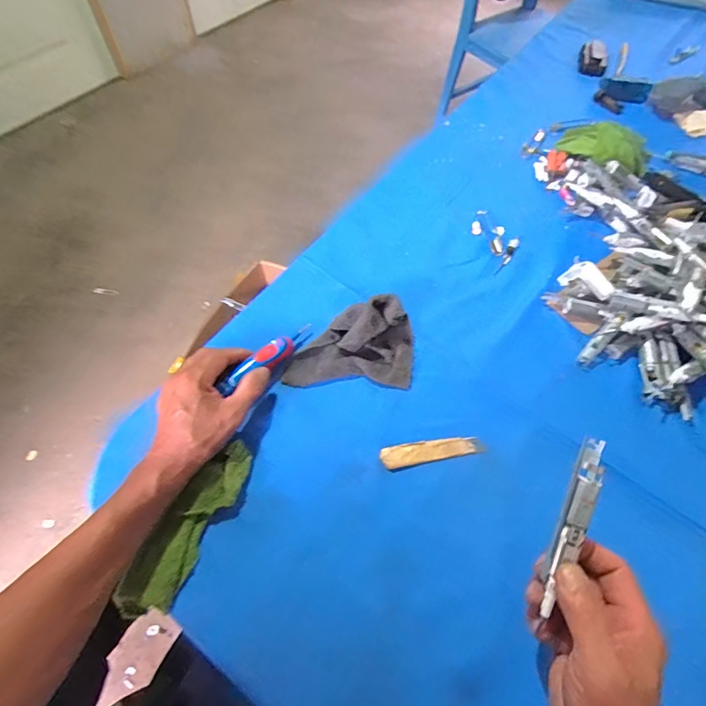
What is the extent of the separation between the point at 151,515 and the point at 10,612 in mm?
104

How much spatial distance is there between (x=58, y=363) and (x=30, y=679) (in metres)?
1.308

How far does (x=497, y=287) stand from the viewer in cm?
56.3

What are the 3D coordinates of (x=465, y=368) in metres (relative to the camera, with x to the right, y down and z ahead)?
(0.136, 0.018, 0.498)

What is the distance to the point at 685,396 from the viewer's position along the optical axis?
46.6 centimetres

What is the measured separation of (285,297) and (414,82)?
1972mm

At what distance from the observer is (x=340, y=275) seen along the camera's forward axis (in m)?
0.562

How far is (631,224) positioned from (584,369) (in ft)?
0.787

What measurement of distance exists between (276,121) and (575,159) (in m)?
1.459

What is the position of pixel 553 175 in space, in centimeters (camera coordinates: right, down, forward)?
(32.4, -28.6, 66.8)

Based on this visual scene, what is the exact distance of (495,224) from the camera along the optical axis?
2.025ft

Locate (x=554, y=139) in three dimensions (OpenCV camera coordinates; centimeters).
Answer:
(35.3, -37.5, 72.5)

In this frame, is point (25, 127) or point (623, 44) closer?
point (623, 44)

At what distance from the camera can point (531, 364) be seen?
49.8cm

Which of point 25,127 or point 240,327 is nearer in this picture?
point 240,327

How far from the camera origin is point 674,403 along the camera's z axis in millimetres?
466

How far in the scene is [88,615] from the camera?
1.032ft

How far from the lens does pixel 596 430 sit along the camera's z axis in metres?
0.460

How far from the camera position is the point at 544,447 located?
442 millimetres

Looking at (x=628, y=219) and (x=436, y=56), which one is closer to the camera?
(x=628, y=219)

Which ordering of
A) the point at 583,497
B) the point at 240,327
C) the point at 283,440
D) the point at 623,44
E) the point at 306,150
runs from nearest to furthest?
the point at 583,497 < the point at 283,440 < the point at 240,327 < the point at 623,44 < the point at 306,150

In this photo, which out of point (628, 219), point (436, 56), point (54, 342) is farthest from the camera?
point (436, 56)

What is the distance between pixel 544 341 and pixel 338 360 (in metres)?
0.258
